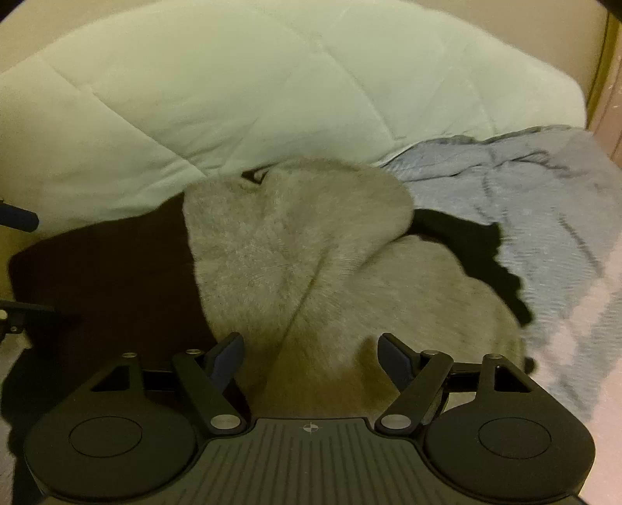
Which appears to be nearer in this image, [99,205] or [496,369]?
[496,369]

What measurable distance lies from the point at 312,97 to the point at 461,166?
0.566ft

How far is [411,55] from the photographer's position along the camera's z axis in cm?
21.4

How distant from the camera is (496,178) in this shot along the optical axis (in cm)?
27.0

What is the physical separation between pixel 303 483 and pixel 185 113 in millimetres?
217

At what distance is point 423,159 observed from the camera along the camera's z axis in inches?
10.39

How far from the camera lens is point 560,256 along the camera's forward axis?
23.2cm

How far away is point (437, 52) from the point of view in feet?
0.73

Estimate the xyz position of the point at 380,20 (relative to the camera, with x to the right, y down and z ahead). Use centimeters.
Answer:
(6.4, -22.8, 19.2)

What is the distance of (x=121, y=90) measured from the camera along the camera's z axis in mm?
145

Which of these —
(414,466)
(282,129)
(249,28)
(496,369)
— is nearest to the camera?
(414,466)

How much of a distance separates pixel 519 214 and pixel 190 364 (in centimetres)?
32.9

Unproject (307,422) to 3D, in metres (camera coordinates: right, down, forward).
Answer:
(-0.001, 0.035, 0.057)

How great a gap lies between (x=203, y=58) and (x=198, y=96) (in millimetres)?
32

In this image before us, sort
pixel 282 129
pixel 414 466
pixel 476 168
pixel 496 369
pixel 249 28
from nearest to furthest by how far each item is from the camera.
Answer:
pixel 414 466
pixel 496 369
pixel 249 28
pixel 282 129
pixel 476 168

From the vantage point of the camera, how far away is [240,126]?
206 mm

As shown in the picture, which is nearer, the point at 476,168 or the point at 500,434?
the point at 500,434

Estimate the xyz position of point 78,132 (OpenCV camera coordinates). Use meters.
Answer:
(-0.170, -0.097, 0.143)

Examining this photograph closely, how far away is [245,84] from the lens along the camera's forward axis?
17.9 centimetres

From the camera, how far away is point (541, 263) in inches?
8.89

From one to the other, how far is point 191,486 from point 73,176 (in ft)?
0.74

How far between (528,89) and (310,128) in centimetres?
37.7

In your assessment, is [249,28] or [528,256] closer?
[249,28]
